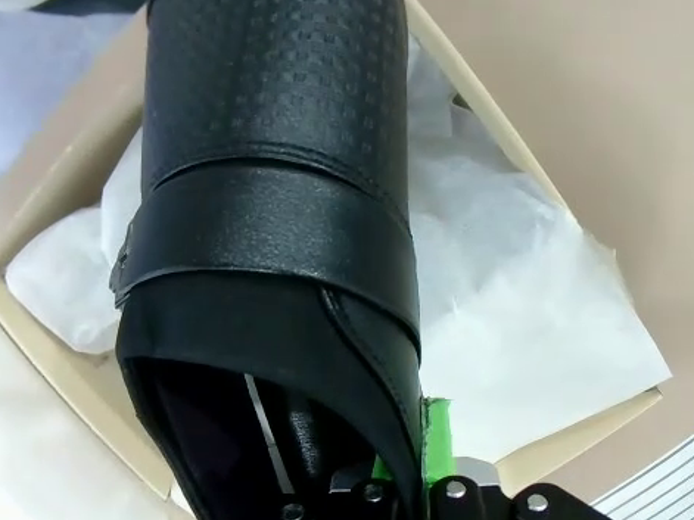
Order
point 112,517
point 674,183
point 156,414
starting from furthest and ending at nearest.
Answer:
point 112,517, point 674,183, point 156,414

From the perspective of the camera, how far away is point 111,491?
45.5cm

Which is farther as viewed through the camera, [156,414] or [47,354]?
[47,354]

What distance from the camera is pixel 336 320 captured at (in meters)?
0.106

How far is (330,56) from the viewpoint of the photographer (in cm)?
12.1

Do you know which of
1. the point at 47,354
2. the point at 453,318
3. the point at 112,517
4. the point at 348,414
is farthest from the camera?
the point at 112,517

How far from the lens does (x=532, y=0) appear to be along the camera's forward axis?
13.26 inches

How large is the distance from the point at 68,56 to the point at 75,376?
133.6 cm

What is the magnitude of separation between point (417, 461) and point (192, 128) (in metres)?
0.093

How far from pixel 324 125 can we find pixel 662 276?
0.377 meters

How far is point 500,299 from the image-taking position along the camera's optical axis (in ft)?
0.913

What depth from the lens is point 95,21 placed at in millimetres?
1282

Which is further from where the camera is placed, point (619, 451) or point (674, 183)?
point (619, 451)

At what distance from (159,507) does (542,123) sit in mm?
508

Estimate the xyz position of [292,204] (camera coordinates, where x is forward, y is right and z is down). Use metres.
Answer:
(0.109, -0.011, -0.012)

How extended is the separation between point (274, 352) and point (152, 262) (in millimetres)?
33

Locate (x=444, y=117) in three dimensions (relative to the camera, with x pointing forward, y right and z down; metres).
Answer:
(0.333, 0.062, -0.093)

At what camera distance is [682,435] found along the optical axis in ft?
1.399

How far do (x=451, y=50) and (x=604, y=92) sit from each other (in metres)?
0.174

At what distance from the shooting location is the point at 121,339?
0.360 feet

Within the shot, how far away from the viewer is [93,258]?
0.316 meters

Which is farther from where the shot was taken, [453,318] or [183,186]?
[453,318]

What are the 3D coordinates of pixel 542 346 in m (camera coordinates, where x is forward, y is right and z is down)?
(0.299, 0.116, 0.051)
